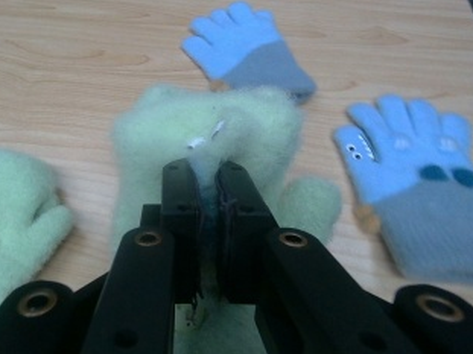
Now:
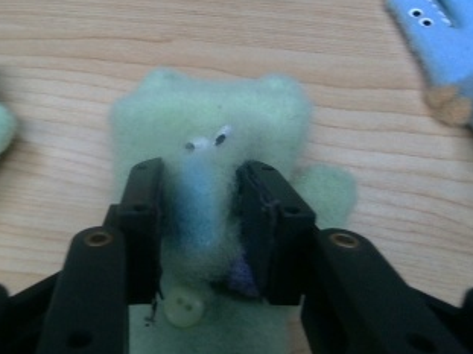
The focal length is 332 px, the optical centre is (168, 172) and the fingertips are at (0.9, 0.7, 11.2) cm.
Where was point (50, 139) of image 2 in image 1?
[95, 227]
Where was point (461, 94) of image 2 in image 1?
[375, 213]
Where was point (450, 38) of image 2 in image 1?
[372, 170]
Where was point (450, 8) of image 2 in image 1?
[375, 146]
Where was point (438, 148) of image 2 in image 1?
[360, 248]
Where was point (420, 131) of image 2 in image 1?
[348, 236]
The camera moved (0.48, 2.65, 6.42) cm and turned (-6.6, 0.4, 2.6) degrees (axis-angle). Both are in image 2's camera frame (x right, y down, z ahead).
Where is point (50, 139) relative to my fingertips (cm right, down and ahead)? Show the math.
In image 1: (95, 227)
Lens distortion: small
Corrected for the turn = (95, 227) rotated by (6.6, -0.4, -2.6) degrees = (95, 192)
Disparity in y = 192 − 139 = 53 px
Pixels from centre = 192 − 172 = 20 px
Depth = (focal length × move down − pixels from centre × move ahead) / disparity = (332 × 2.65 − 20 × 6.42) / 53 = (879.8 − 128.4) / 53 = 751.4 / 53 = 14.2 cm
Right of the camera = (x − centre x) × depth / focal length = (50 − 168) × 14.2 / 332 = -5.0 cm
Down from the camera = (y − centre y) × depth / focal length = (139 − 172) × 14.2 / 332 = -1.4 cm
From the fingertips = (right, down, depth) − fingertips = (-5.0, -1.4, 14.2) − (0.9, 0.7, 11.2) = (-5.9, -2.1, 3.0) cm
Would closing now pinch that exact spot? no
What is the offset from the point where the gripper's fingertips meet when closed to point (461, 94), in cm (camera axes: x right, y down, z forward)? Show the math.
In image 1: (375, 213)
Lens distortion: small
Corrected for the turn = (375, 213) rotated by (6.6, -0.4, -2.6) degrees = (371, 165)
Disparity in x = 371 − 461 = -90 px
Pixels from centre = 371 − 168 = 203 px
Depth = (focal length × move right − pixels from centre × move ahead) / disparity = (332 × 0.48 − 203 × 6.42) / (-90) = (159.36 − 1303.26) / (-90) = -1143.9 / (-90) = 12.7 cm
Right of the camera = (x − centre x) × depth / focal length = (461 − 168) × 12.7 / 332 = 11.2 cm
Down from the camera = (y − centre y) × depth / focal length = (94 − 172) × 12.7 / 332 = -3.0 cm
From the fingertips = (right, down, depth) − fingertips = (11.2, -3.0, 12.7) − (0.9, 0.7, 11.2) = (10.3, -3.7, 1.5) cm
Would closing now pinch that exact spot? no
